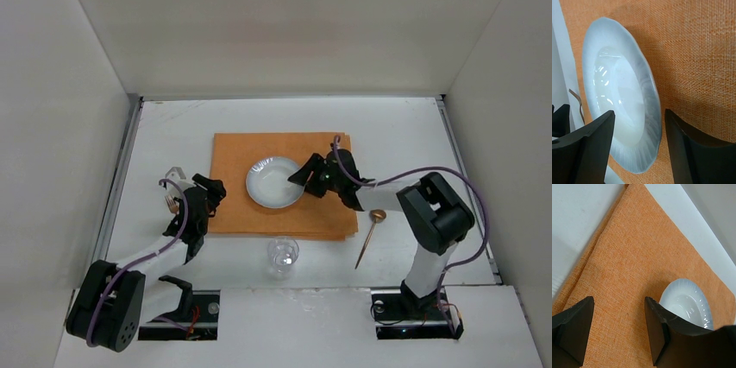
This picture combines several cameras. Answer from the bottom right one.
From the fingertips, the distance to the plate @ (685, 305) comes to 20.2 cm.
